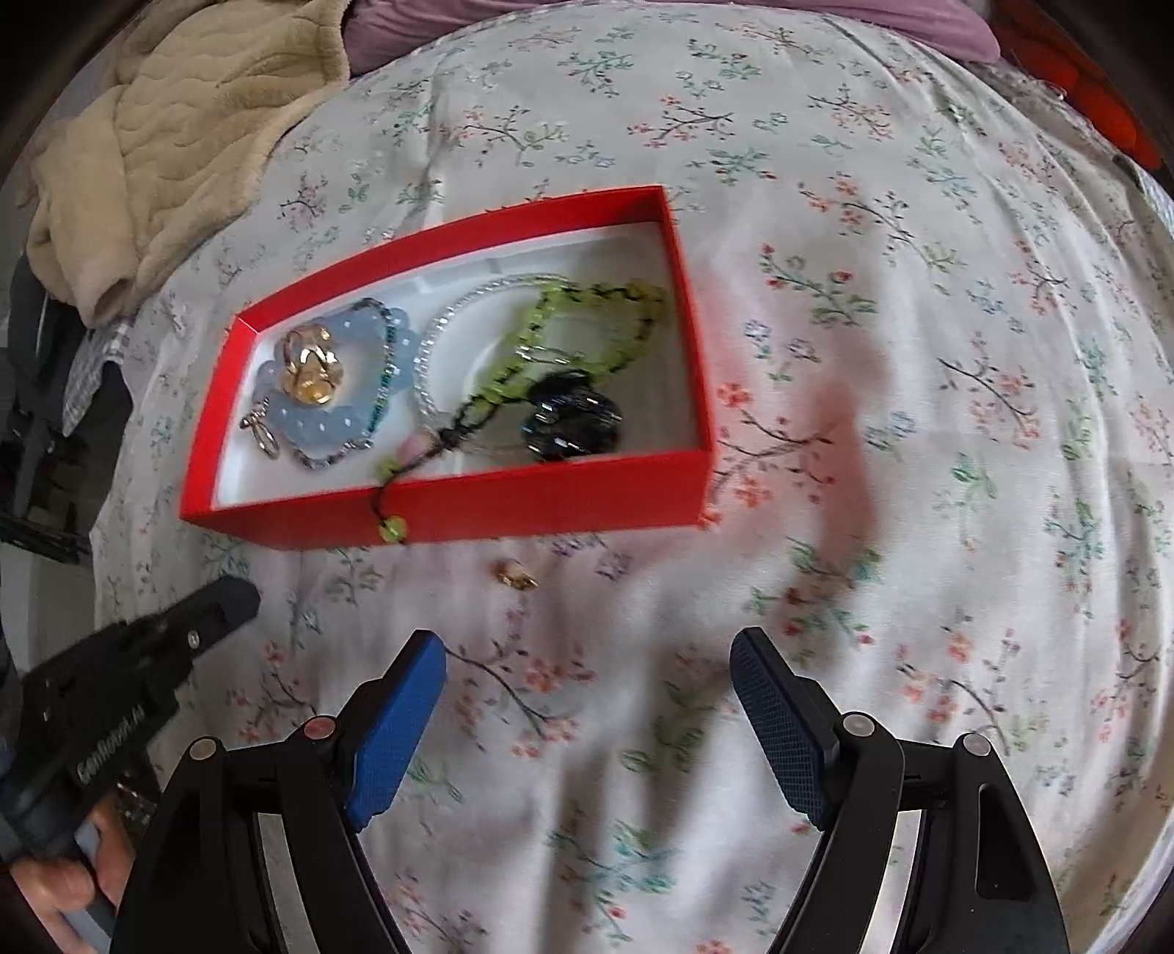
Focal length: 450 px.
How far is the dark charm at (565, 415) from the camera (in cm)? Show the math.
Physical span ≈ 2.3 cm
Endpoints: (523, 422), (617, 407)
Span in the image = √((617 - 523)² + (422 - 407)²) = 95 px
Distance = focal length × physical span / span in the image = 450 × 2.3 / 95 = 10.9 cm
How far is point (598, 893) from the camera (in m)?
0.111
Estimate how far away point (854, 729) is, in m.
0.067
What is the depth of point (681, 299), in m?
0.103
